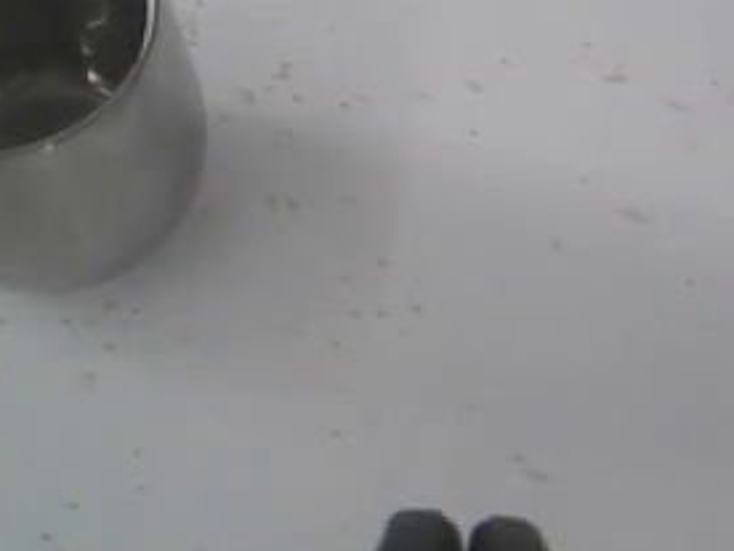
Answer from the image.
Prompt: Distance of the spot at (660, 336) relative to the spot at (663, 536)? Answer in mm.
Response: 53 mm

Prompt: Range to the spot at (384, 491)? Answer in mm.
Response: 316 mm

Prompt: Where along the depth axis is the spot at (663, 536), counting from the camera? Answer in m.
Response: 0.309 m

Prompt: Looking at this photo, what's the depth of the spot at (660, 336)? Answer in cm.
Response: 33.3 cm

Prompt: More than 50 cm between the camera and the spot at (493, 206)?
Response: no

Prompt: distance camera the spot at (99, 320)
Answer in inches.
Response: 13.3 in

